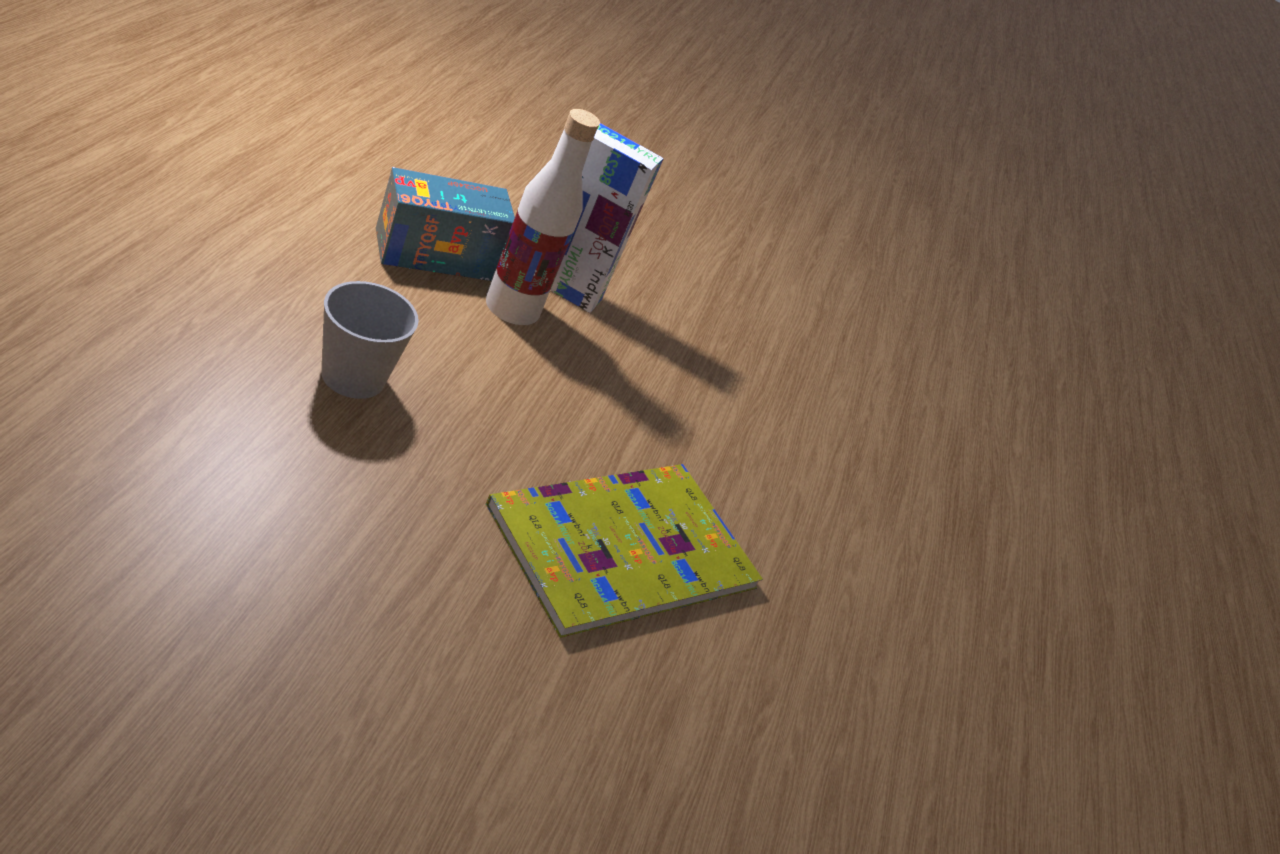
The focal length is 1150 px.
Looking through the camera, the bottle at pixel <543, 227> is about forty-four inches away.
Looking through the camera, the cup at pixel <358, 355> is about thirty-nine inches away.
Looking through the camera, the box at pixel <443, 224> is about forty-six inches away.
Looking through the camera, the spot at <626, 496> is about forty-one inches away.
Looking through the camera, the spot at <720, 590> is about forty inches away.
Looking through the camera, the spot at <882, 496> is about forty-eight inches away.
